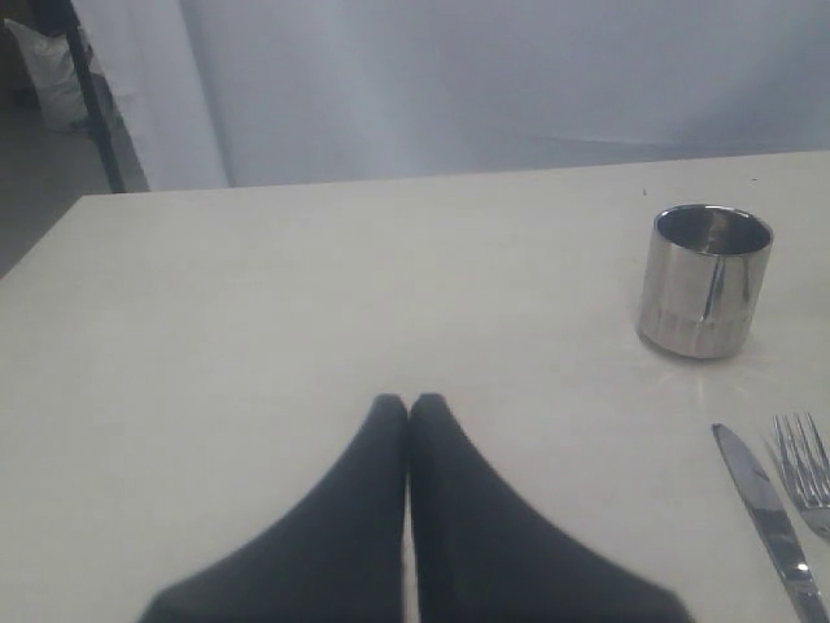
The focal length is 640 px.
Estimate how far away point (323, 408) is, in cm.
39.5
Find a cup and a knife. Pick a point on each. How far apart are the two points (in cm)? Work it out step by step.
Cup: at (681, 321), depth ≈ 39.5 cm
Knife: at (765, 506), depth ≈ 31.3 cm
Difference across the image ≈ 8.5 cm
Depth difference = 39.5 - 31.3 = 8.2 cm
Total distance = sqrt(difference across the image^2 + depth difference^2) = sqrt(8.5^2 + 8.2^2) = 11.8 cm
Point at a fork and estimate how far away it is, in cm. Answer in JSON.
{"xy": [802, 457], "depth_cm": 33.7}
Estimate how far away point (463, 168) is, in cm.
85.6
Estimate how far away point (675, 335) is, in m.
0.40
